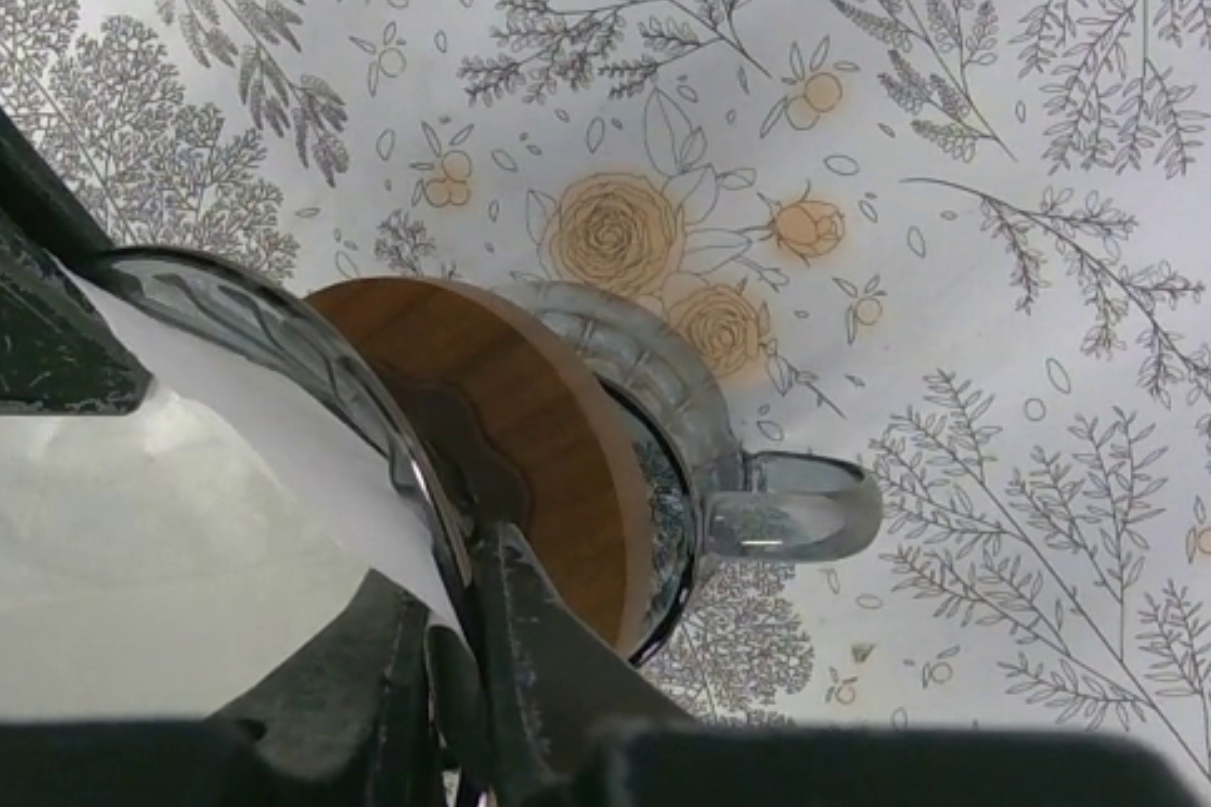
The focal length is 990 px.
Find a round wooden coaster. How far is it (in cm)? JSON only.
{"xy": [497, 397], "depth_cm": 17.2}
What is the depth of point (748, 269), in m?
0.288
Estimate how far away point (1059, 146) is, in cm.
27.3
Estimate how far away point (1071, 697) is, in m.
0.288
